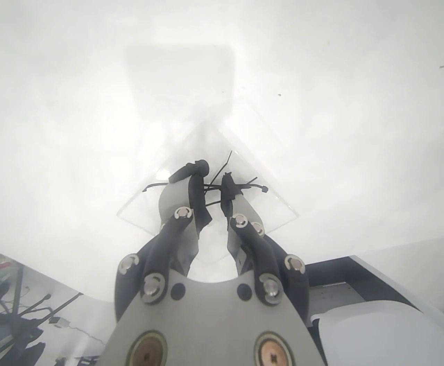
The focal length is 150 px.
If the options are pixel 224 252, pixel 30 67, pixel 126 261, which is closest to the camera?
pixel 126 261

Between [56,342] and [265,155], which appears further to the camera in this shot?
[56,342]

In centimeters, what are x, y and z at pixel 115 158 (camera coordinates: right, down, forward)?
(-8.2, -2.0, 13.0)

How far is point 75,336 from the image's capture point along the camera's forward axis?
2772 millimetres

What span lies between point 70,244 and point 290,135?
0.276 m

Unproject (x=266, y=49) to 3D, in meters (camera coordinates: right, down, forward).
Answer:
(0.031, -0.078, 0.091)

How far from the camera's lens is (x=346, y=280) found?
17.22 inches

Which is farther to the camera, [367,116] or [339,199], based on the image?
[339,199]

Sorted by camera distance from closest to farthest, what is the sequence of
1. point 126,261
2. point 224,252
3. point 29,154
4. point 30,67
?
1. point 126,261
2. point 30,67
3. point 29,154
4. point 224,252

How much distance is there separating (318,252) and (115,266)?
0.282 metres

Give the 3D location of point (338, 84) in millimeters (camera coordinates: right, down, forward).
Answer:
(81, -63, 100)

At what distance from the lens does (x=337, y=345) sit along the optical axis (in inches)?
8.10

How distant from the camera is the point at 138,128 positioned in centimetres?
11.6

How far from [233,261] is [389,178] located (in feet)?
0.617

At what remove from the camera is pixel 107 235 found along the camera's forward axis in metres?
0.185

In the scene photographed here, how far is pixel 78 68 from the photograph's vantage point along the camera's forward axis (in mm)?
97

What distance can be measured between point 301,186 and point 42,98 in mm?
212

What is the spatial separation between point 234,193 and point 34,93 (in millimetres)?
154

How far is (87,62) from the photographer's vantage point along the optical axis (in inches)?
3.75

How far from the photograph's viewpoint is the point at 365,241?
0.189 meters

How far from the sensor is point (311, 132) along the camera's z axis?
0.117 m

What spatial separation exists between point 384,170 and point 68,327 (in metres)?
4.362

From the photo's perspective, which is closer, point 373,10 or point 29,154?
point 373,10
